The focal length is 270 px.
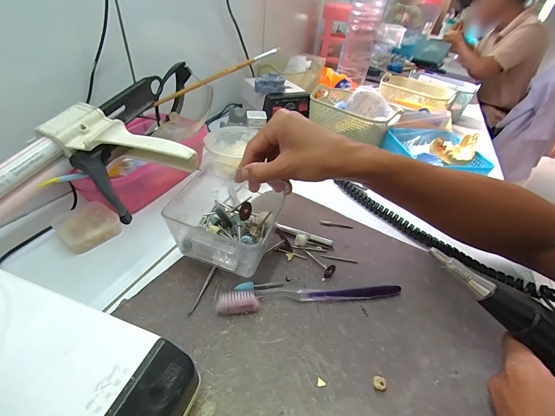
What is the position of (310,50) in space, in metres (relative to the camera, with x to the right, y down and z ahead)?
(0.126, -0.608, 1.047)

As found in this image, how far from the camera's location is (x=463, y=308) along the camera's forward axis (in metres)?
0.287

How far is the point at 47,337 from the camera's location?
6.48 inches

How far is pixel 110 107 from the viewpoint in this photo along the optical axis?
0.331 m

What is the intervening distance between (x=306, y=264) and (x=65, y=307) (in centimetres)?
21.9

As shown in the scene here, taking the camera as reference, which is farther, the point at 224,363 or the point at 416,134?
the point at 416,134

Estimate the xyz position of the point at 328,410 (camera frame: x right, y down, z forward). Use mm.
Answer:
(39, 154, 207)

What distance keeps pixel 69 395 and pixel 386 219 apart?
14.65 inches

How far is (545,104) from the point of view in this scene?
1.331 meters

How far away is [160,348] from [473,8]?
194.6 centimetres

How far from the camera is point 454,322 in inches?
10.77

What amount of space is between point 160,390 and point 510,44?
1.847 m

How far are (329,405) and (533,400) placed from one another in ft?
0.438

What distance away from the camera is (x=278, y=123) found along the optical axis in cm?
26.9

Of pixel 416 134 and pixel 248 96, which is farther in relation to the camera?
pixel 248 96

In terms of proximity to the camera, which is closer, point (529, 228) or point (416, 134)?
point (529, 228)

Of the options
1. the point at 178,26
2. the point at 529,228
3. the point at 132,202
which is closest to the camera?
the point at 529,228

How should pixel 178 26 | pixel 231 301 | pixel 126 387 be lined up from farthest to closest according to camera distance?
pixel 178 26 → pixel 231 301 → pixel 126 387

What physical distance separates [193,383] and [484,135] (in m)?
0.852

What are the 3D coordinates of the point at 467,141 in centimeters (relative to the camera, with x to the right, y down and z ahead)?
(32.0, -11.2, 45.6)

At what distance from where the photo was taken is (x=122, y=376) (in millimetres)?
154

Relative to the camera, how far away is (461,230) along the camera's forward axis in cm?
30.6

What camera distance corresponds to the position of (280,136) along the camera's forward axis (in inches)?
10.70
